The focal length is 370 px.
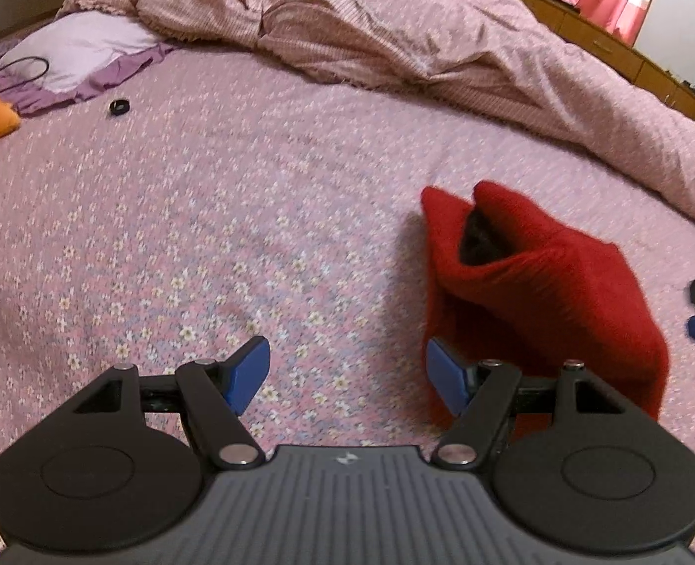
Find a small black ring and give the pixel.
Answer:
(119, 107)

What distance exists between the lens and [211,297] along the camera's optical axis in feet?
0.86

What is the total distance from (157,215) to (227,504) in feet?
1.01

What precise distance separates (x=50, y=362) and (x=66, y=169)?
22.9 cm

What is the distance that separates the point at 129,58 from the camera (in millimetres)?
489

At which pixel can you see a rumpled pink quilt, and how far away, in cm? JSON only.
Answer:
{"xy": [399, 31], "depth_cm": 52.4}

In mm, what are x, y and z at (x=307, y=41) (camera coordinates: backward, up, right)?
(-532, 407, -68)

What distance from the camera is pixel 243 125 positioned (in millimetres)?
422

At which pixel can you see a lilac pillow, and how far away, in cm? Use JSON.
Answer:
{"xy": [77, 51], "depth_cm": 43.2}

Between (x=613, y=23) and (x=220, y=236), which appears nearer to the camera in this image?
(x=220, y=236)

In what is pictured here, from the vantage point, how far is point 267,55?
59.6 cm

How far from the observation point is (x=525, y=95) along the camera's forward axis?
532 mm

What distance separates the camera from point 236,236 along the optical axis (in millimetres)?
304

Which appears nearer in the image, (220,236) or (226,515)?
(226,515)

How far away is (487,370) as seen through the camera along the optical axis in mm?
100

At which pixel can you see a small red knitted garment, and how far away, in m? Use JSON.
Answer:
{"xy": [542, 289], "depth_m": 0.173}

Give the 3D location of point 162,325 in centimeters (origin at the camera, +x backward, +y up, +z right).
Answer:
(-23.6, -3.2, -12.9)

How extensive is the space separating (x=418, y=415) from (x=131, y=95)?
559 millimetres

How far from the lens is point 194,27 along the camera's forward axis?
54.1 cm

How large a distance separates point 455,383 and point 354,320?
0.555 ft

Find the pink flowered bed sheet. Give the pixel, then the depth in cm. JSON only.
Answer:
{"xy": [201, 224], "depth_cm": 30.4}
